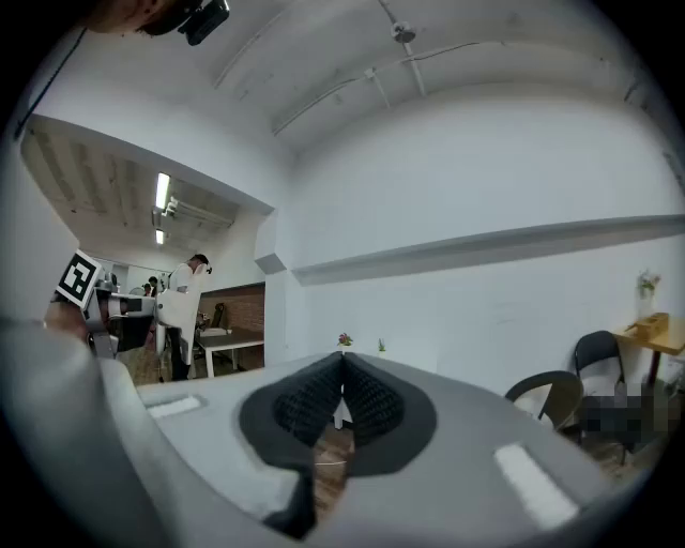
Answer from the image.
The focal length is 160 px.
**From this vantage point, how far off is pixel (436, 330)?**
roughly 96 centimeters

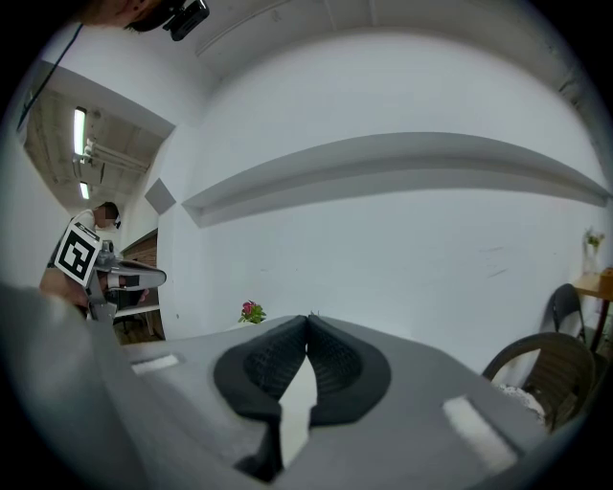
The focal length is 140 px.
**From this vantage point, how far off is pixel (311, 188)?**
roughly 64 centimeters

